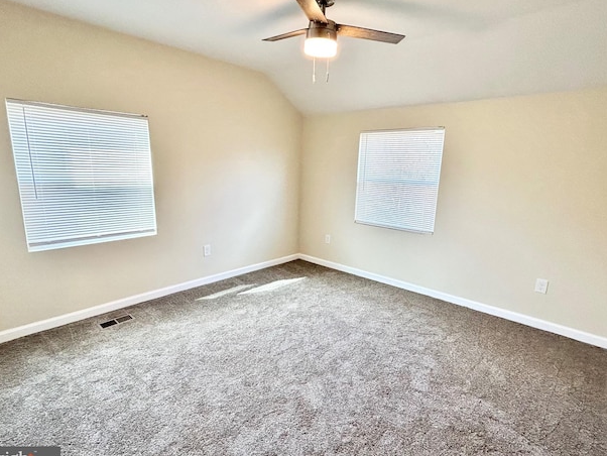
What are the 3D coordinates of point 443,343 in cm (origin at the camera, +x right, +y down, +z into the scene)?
(113, 94, 250)

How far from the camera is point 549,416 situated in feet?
5.82

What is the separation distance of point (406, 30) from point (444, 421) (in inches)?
105

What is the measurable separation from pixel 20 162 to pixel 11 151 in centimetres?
9

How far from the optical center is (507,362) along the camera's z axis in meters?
2.26

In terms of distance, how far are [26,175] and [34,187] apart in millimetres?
97

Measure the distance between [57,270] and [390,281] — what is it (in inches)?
130

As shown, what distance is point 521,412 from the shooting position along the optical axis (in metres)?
1.80

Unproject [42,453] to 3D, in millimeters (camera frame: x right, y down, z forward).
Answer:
(-1242, 1074, 1471)

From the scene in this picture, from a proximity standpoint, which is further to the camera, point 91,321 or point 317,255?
point 317,255

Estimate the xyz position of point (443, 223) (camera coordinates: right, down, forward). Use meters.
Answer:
(1.47, -0.05, 3.25)

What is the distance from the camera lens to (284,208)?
173 inches

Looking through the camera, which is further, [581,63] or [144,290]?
[144,290]

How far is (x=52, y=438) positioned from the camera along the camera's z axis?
1549 mm

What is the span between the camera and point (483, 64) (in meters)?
2.49

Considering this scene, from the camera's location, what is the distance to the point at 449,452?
5.01 ft

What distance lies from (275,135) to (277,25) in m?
1.67

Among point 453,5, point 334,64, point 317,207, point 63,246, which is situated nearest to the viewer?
point 453,5

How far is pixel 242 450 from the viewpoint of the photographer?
4.98ft

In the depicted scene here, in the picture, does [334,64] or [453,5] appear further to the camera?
[334,64]

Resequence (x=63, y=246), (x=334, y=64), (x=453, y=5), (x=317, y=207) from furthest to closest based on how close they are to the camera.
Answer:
(x=317, y=207) > (x=334, y=64) > (x=63, y=246) > (x=453, y=5)

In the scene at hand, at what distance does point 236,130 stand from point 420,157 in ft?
6.84

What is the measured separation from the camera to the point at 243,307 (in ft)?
10.0
